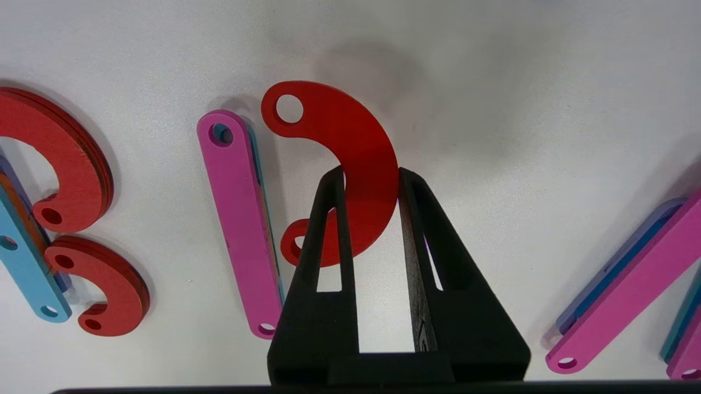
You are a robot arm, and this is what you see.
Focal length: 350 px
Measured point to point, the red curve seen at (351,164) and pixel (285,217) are 5.9 centimeters apart.
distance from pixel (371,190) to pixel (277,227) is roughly 6.4 centimeters
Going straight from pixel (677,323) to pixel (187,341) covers 27.4 centimeters.
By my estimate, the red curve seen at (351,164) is 12.3 centimeters from the camera.
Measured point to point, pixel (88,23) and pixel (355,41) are 10.1 centimeters apart.
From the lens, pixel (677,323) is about 17.7 centimeters away.
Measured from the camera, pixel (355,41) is 12.7 centimeters away.
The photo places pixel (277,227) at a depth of 17.1 centimeters.
